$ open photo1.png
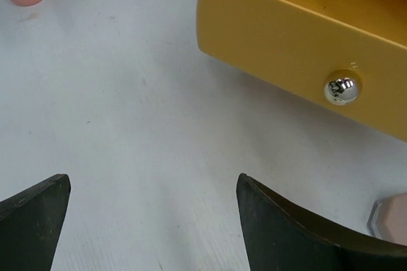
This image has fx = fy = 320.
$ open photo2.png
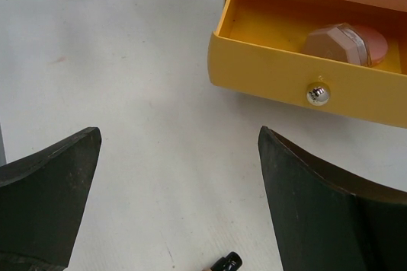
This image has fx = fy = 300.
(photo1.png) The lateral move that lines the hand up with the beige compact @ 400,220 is 215 mm to the right.
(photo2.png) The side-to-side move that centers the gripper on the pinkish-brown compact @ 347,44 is 156 mm to the right.
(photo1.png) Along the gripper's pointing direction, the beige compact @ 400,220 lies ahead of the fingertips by 46 mm.
